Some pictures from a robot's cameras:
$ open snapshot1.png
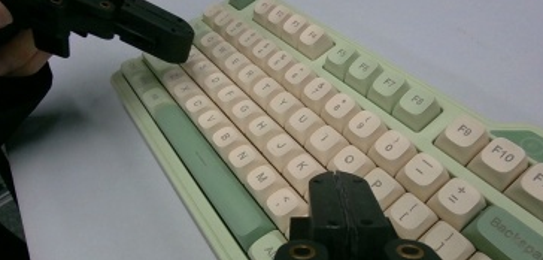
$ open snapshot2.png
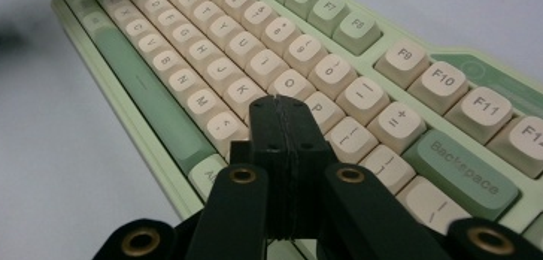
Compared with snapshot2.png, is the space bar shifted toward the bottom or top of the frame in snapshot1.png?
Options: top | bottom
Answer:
bottom
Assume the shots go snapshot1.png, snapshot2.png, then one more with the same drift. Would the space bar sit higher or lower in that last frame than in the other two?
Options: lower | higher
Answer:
higher
